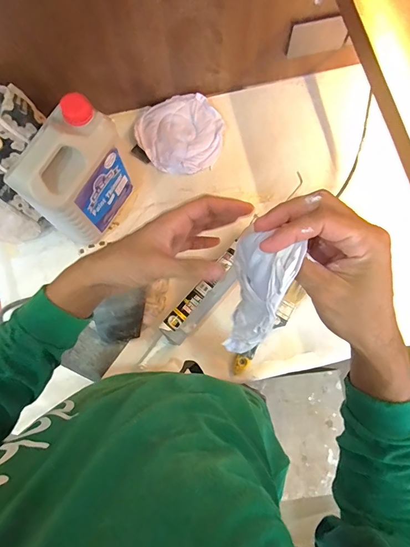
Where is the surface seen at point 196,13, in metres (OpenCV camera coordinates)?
(-0.014, -0.423, 0.592)

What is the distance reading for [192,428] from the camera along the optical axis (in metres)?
0.357

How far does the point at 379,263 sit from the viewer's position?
10.37 inches

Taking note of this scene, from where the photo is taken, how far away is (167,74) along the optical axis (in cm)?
70.3

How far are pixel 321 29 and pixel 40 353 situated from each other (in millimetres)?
717

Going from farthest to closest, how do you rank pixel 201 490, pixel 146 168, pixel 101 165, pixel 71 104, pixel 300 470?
pixel 300 470, pixel 146 168, pixel 101 165, pixel 71 104, pixel 201 490

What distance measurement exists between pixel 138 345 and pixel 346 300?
48.5cm

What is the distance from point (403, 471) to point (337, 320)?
0.155 m

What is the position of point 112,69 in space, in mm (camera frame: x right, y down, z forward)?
(-173, -382, 679)

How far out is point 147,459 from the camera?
28.3cm

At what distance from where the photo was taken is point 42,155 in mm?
512

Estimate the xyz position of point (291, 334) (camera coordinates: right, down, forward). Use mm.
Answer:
(161, 114, 680)

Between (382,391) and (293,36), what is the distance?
2.148ft

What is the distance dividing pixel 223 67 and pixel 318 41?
7.31 inches

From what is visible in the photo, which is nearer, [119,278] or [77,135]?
[119,278]

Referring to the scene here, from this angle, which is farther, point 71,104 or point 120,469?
point 71,104

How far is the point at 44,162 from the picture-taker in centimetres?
51.4

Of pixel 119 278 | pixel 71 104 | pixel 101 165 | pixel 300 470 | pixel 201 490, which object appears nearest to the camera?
pixel 201 490

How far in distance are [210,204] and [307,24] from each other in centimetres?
51.2

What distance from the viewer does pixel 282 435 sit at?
3.576 ft

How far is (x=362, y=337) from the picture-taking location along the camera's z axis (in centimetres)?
27.9

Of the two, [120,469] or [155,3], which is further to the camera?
[155,3]

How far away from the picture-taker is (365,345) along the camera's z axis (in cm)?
28.1
